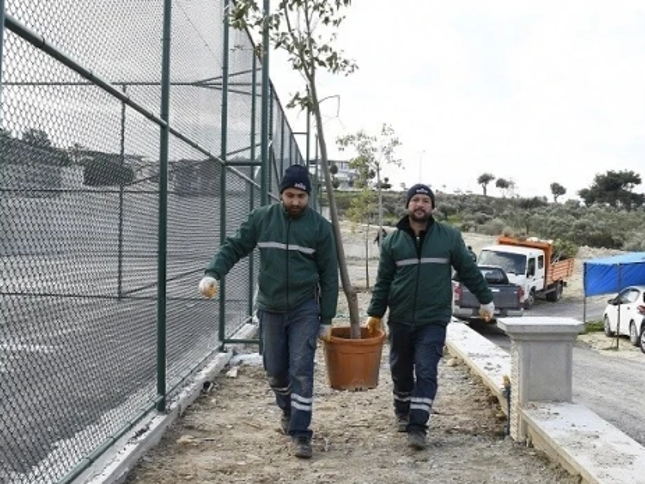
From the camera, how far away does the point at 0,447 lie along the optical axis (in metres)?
4.22

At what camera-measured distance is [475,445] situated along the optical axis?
552 centimetres

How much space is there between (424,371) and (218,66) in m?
4.21

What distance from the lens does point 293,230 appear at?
5.33 meters

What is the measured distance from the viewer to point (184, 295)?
666 centimetres

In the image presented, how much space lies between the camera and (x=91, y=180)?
4169mm

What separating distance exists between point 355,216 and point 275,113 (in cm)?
2238

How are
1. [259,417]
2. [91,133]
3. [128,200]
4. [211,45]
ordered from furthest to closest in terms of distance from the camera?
[211,45] > [259,417] > [128,200] > [91,133]

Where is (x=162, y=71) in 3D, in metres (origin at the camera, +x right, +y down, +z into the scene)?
(-1.07, -1.13, 5.41)

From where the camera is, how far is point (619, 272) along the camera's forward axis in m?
26.1

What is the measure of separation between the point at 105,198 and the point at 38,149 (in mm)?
1069

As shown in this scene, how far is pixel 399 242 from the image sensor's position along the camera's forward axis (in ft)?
18.5

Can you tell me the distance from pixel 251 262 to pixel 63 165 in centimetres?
673

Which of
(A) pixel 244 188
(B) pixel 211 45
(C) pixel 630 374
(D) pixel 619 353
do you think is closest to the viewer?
(B) pixel 211 45

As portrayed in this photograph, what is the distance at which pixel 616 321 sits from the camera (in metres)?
21.4

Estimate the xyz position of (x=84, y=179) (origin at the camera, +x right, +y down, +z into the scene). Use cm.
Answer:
(-119, -31, 407)

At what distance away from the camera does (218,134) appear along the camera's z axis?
27.2ft

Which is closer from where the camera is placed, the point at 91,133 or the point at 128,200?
the point at 91,133

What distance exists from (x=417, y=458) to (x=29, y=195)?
9.87 feet

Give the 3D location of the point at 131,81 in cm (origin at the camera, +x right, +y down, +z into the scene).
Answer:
(-114, -96, 486)

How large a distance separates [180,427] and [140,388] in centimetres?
53

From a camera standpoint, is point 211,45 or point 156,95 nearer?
point 156,95

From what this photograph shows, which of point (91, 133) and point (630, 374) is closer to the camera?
point (91, 133)
